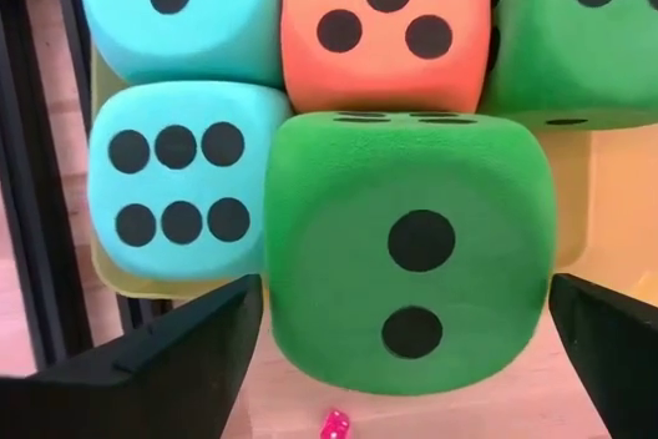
- Euclidean distance, fingertips → the green die at 406,245, in millimeters?
- It measures 16 mm.
